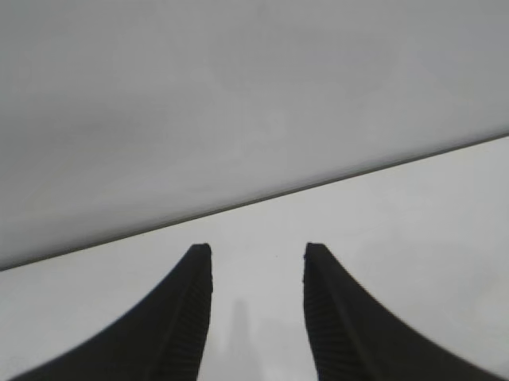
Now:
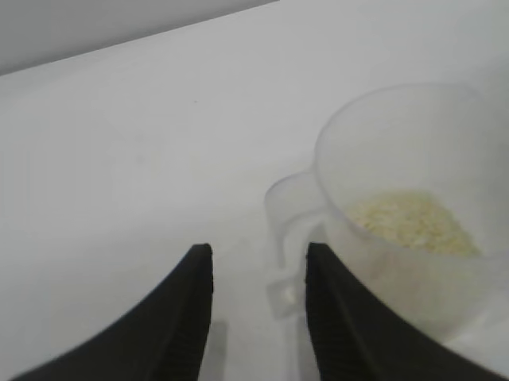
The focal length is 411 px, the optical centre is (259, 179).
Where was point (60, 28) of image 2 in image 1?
out of view
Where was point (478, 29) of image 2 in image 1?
hidden
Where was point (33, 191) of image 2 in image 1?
out of view
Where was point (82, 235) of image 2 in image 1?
out of view
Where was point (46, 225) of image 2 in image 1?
out of view
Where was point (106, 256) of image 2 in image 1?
out of view
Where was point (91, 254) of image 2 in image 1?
out of view
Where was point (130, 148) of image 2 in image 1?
out of view
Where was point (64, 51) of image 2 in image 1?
out of view
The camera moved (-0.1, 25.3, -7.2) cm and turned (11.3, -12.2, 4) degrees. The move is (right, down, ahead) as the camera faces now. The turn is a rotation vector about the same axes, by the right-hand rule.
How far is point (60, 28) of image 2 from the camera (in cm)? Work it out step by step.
Match in image 1: out of view, so can't triangulate
Depth by eye: about 35.3 cm
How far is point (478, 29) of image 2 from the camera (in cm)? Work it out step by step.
Match in image 1: hidden, so can't triangulate
Depth by eye: about 30.4 cm
